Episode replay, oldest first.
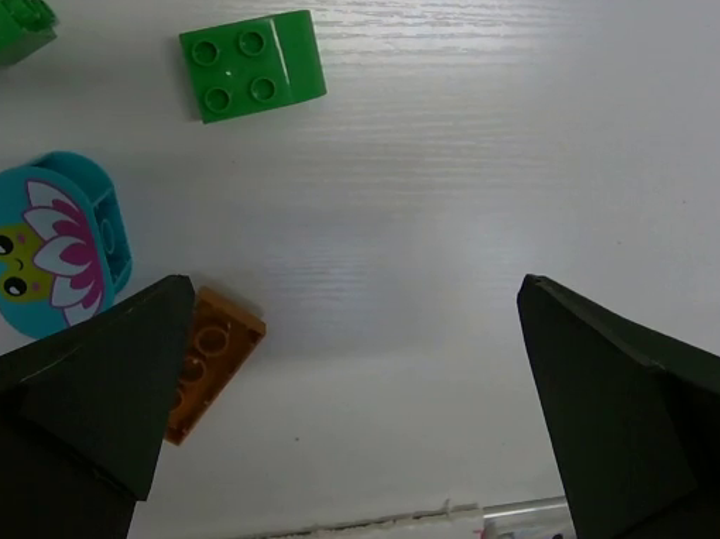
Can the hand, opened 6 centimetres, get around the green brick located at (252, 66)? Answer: Yes.
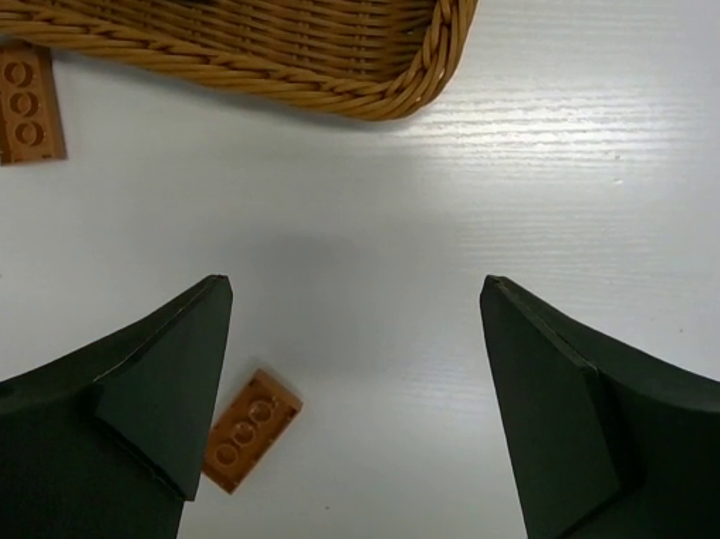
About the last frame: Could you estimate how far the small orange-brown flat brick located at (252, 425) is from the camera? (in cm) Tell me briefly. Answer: About 29.7 centimetres.
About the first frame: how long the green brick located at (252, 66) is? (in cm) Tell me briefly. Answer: Around 4.6 centimetres long.
